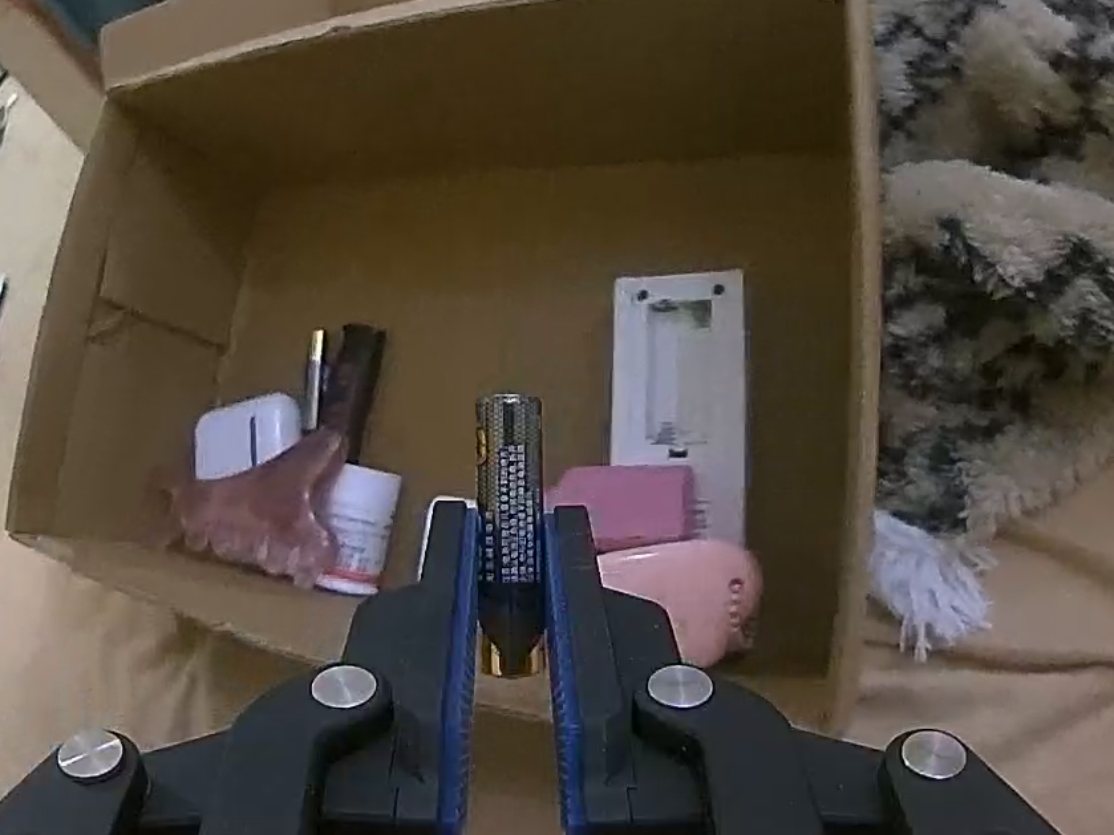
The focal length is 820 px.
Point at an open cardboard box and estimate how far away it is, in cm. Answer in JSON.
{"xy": [865, 335], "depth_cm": 16.2}
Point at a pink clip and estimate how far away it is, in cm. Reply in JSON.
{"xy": [267, 514], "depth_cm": 29.4}
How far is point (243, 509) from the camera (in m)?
0.299
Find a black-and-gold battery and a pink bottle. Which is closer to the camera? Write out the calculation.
Black-and-gold battery: pixel (509, 467), depth ≈ 12.3 cm
Pink bottle: pixel (626, 507), depth ≈ 23.9 cm
Depths: 12.3 < 23.9
Closer: black-and-gold battery
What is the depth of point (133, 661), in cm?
31.3
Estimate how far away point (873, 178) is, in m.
0.170
